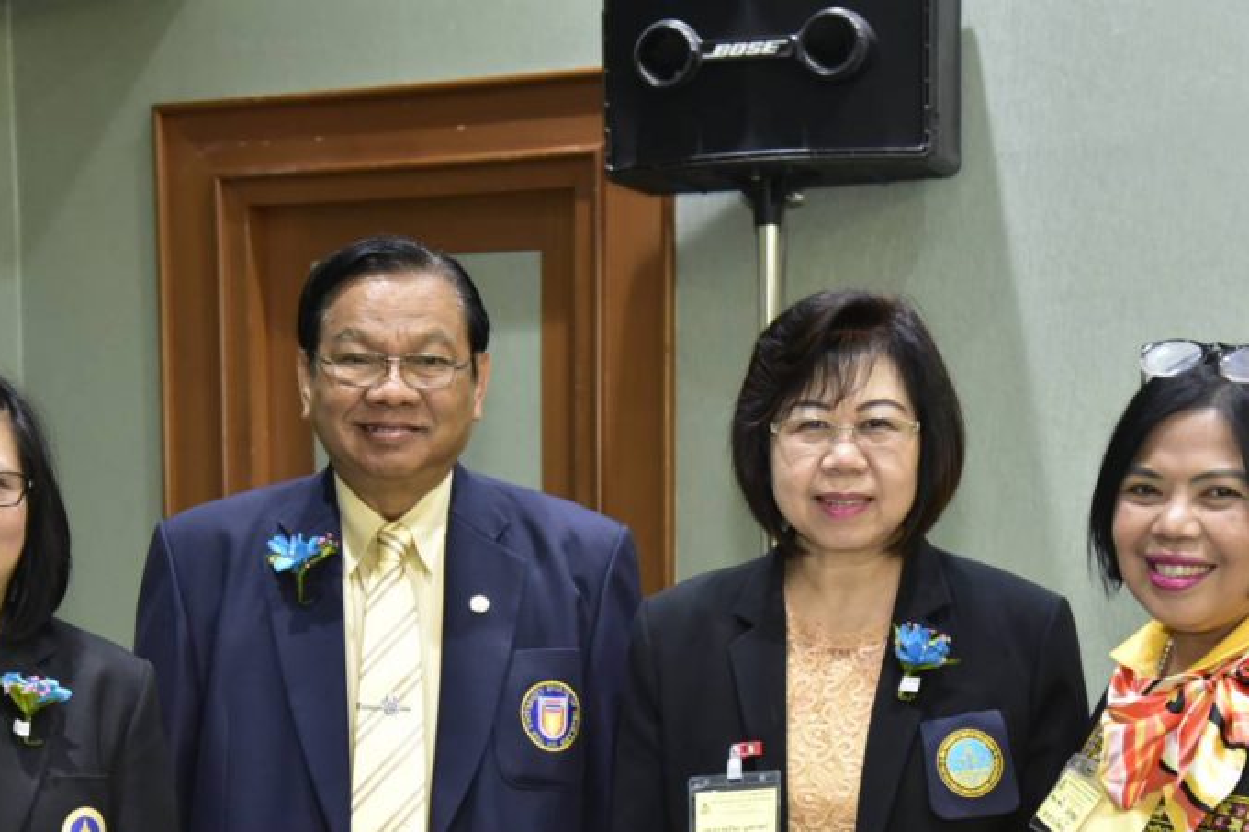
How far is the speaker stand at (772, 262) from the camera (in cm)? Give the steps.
Opposite edges: (761, 175), (776, 318)
Real size ≈ 26.3 cm
Size in pixels = sqrt((776 - 761)^2 + (318 - 175)^2) = 144 px
Focal length ≈ 1890 px
Distance from the camera = focal length * real size / size in pixels = 1890 * 26.3 / 144 = 345.2 cm
